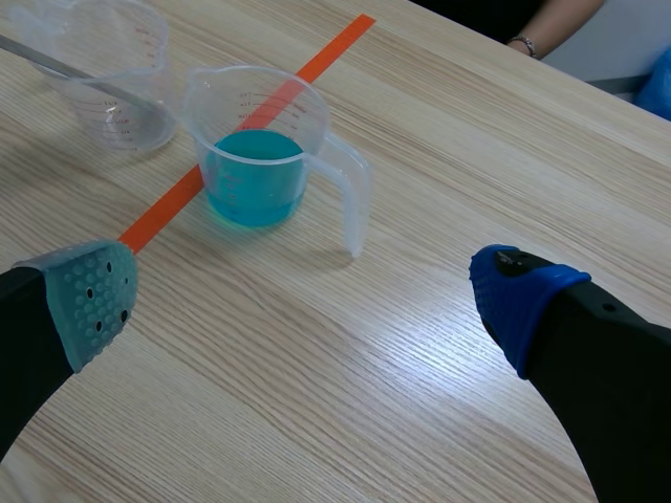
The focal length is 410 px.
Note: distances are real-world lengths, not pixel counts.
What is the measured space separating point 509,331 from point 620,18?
1443 millimetres

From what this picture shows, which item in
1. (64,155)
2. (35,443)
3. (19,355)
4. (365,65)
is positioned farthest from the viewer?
(365,65)

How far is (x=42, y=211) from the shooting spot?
1.020 feet

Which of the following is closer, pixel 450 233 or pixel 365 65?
pixel 450 233

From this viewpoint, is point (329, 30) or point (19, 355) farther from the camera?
point (329, 30)

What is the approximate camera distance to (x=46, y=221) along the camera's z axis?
0.307 metres

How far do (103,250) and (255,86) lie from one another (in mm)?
235

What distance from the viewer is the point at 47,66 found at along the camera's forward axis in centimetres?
26.9

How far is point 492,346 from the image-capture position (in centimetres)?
30.3

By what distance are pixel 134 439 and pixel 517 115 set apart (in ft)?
1.448

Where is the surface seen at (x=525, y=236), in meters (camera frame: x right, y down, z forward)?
(0.160, -0.011, 0.355)

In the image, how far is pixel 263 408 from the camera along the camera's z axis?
26.5cm

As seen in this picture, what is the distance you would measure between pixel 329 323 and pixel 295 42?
315 millimetres

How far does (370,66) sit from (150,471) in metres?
0.408

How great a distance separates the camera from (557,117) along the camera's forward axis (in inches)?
17.10

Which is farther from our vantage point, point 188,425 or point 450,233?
point 450,233

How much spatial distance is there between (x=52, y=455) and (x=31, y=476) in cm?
1.3

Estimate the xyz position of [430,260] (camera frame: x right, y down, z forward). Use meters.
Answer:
(0.071, 0.009, 0.332)

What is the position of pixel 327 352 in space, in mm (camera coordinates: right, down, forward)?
(-10, 72, 287)

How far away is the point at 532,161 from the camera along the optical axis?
399mm

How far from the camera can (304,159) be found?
0.845 ft

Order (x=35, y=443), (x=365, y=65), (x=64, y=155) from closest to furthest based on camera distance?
1. (x=35, y=443)
2. (x=64, y=155)
3. (x=365, y=65)

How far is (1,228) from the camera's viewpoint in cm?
30.0
